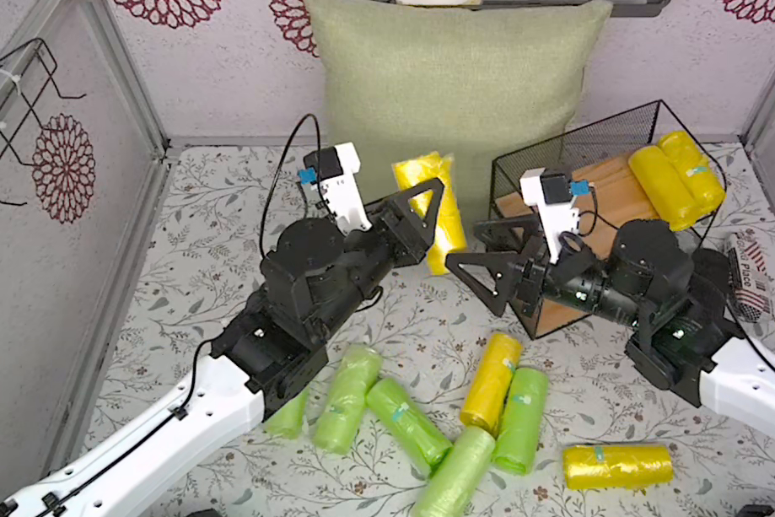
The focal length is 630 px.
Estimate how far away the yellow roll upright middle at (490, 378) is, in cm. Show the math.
Opposite edges: (475, 422), (505, 333)
Real size ≈ 13.4 cm
Size in the image = √((505 − 475)² + (422 − 333)²) = 94 px
Distance = focal length × real size / size in the image = 630 × 13.4 / 94 = 89.8 cm
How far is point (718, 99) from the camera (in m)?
1.217
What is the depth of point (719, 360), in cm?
54.8
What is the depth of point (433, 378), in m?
0.931
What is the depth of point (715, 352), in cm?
55.7
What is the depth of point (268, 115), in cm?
123.4
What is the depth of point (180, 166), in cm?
120.6
